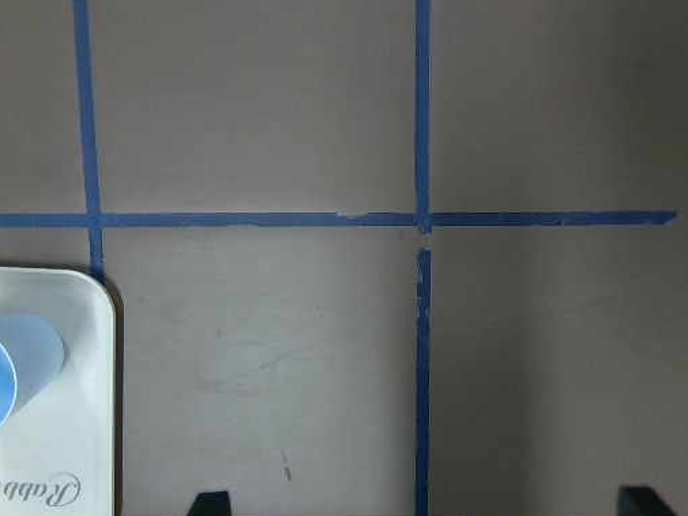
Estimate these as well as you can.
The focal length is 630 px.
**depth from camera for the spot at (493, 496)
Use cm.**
47.7

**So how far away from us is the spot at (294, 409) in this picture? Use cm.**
47.7

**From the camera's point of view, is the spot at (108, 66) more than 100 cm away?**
No

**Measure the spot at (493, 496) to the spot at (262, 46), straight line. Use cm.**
37.5

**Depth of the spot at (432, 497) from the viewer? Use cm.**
47.9

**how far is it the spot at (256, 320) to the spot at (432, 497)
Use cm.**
19.2

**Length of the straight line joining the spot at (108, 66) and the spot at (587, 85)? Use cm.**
34.0

